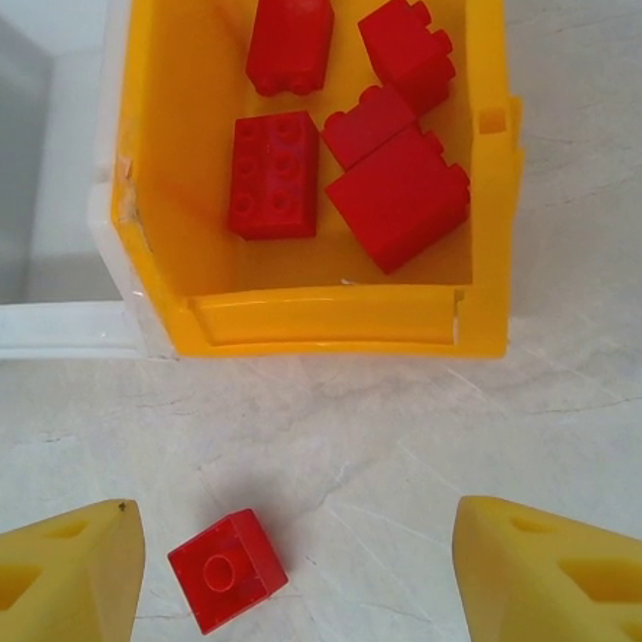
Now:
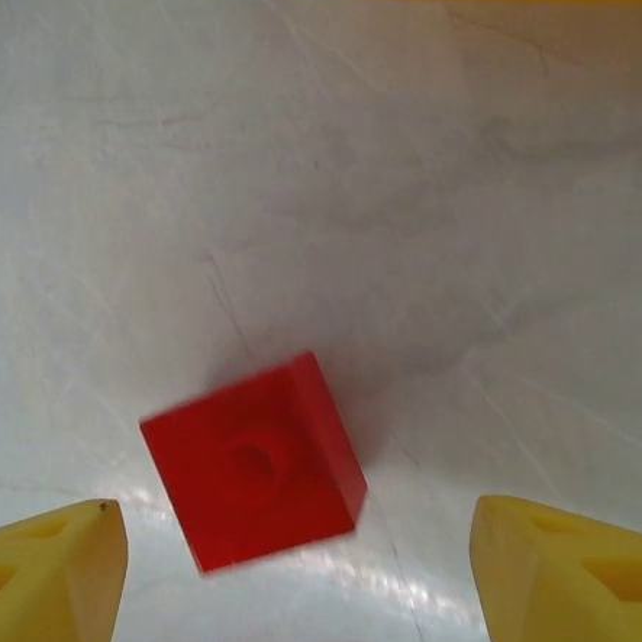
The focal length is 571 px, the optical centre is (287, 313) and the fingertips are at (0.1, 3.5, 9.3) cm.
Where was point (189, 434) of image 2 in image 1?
[190, 556]
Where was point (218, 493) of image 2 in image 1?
[206, 586]
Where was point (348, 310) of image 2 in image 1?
[268, 485]
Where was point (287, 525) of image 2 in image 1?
[240, 598]
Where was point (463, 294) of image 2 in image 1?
[319, 468]
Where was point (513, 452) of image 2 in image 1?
[359, 548]
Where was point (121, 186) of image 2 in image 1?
[153, 437]
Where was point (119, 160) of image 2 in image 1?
[151, 424]
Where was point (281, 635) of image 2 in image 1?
out of view
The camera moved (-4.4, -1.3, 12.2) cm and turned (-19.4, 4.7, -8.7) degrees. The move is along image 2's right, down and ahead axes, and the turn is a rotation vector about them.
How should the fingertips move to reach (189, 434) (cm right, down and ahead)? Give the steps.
In image 1: (190, 556)
Lens distortion: small
Corrected for the turn = (190, 556) rotated by (19.4, -4.7, 8.7) degrees = (130, 333)
Parallax in y = 333 - 434 = -101 px
Pixels from centre = 333 - 313 = 20 px
Depth = (focal length * move down - pixels from centre * move ahead) / parallax = (571 * (-1.3) - 20 * 12.2) / (-101) = (-742.3 - 244) / (-101) = -986.3 / (-101) = 9.8 cm
Right of the camera = (x - centre x) * depth / focal length = (189 - 287) * 9.8 / 571 = -1.7 cm
Down from the camera = (y - centre y) * depth / focal length = (434 - 313) * 9.8 / 571 = 2.1 cm
Offset = (right, down, depth) - fingertips = (-1.7, 2.1, 9.8) - (0.1, 3.5, 9.3) = (-1.8, -1.4, 0.5) cm
If I closed now, would that point be between the fingertips? maybe
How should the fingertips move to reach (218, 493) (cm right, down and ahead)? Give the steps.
In image 1: (206, 586)
Lens distortion: small
Corrected for the turn = (206, 586) rotated by (19.4, -4.7, 8.7) degrees = (143, 360)
Parallax in y = 360 - 493 = -133 px
Pixels from centre = 360 - 313 = 47 px
Depth = (focal length * move down - pixels from centre * move ahead) / parallax = (571 * (-1.3) - 47 * 12.2) / (-133) = (-742.3 - 573.4) / (-133) = -1315.7 / (-133) = 9.9 cm
Right of the camera = (x - centre x) * depth / focal length = (218 - 287) * 9.9 / 571 = -1.2 cm
Down from the camera = (y - centre y) * depth / focal length = (493 - 313) * 9.9 / 571 = 3.1 cm
Offset = (right, down, depth) - fingertips = (-1.2, 3.1, 9.9) - (0.1, 3.5, 9.3) = (-1.3, -0.4, 0.6) cm
If I closed now, would that point be between the fingertips? maybe
